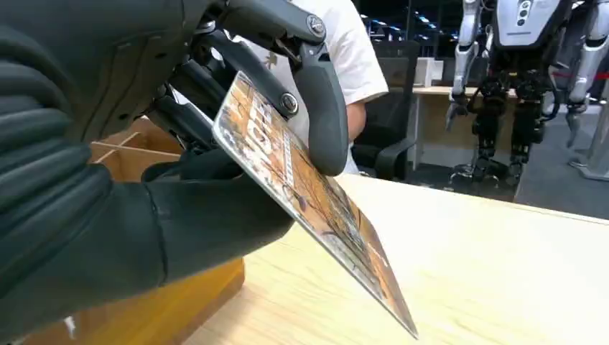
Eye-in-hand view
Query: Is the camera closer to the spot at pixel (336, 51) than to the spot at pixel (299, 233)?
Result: No
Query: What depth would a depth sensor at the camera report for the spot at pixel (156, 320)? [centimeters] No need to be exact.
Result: 20
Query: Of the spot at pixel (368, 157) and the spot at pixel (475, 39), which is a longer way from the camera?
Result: spot at pixel (475, 39)
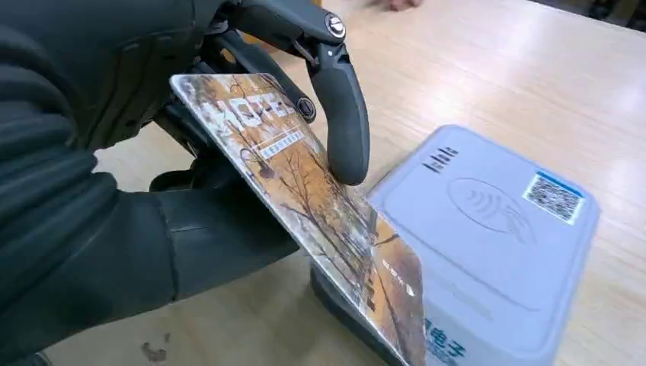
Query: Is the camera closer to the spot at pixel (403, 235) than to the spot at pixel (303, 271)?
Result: Yes
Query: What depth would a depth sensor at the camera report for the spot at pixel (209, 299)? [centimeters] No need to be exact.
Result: 15
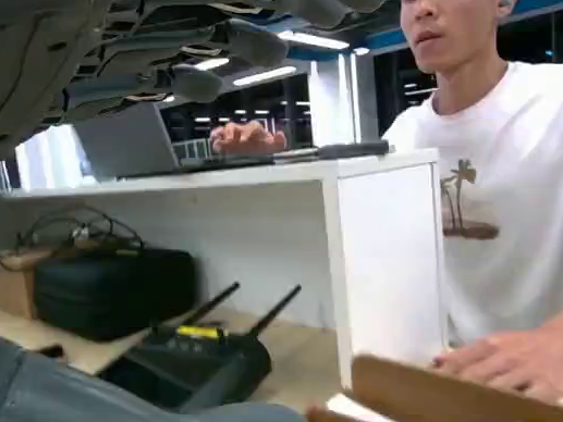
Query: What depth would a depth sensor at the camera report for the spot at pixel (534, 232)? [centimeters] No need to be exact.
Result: 73
